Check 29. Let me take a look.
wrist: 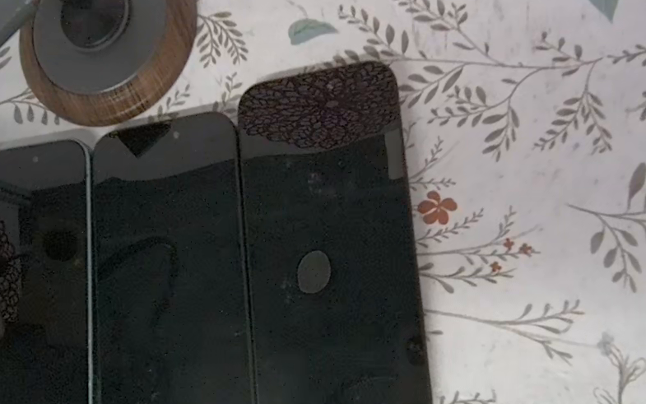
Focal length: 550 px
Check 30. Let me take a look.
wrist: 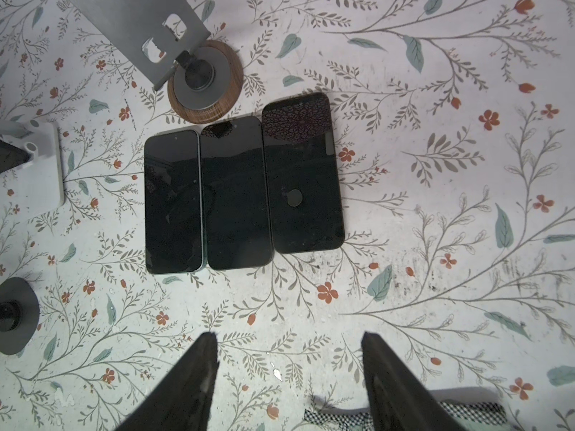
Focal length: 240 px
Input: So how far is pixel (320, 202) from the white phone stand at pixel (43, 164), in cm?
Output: 35.7
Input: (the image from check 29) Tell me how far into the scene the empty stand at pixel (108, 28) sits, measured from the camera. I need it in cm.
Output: 27.0
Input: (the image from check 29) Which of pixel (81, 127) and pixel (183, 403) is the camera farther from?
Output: pixel (81, 127)
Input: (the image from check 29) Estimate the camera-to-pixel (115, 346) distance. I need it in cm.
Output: 23.4
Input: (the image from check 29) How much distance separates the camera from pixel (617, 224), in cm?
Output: 22.1
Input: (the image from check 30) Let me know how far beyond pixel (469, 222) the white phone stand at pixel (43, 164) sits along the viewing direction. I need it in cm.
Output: 10.2
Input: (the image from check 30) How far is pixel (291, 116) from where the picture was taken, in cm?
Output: 24.3
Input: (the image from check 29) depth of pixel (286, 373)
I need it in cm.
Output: 21.9
